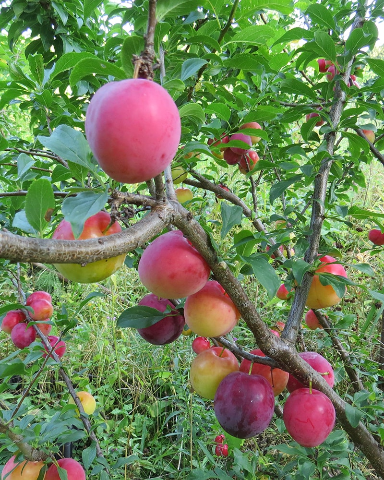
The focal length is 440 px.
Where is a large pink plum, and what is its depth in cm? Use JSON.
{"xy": [132, 129], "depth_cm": 20.3}
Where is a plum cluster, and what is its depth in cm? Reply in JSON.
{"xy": [260, 393], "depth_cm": 33.2}
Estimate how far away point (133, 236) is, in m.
0.220
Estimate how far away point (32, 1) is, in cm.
47.9
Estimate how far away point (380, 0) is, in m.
0.398
